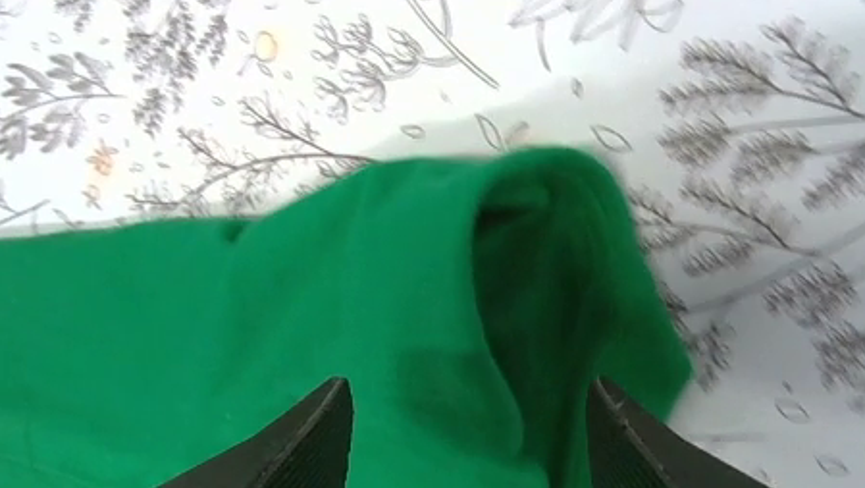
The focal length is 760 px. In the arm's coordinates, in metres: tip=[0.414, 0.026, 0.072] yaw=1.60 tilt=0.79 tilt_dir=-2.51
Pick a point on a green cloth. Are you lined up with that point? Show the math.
Green cloth: at (43, 379)
Where the gripper would land, going straight down: (566, 331)
Offset right in the picture ≈ -0.238 m
Offset up in the picture ≈ -0.057 m
Picture right, in the arm's axes = (cos(yaw), sin(yaw)) = (cos(1.60), sin(1.60)) = (-0.029, 1.000)
Picture up, in the arm's axes = (-sin(yaw), cos(yaw)) = (-1.000, -0.029)
Move = offset right × picture right + offset up × picture up = -0.238 × (-0.029, 1.000) + (-0.057) × (-1.000, -0.029) = (0.064, -0.236) m
New position = tip + move = (0.414, 0.026) + (0.064, -0.236) = (0.478, -0.210) m
Distance to move = √(0.064² + (-0.236)²) = 0.245 m
Lined up (within 0.02 m)? 0.245 ≥ 0.02, so no
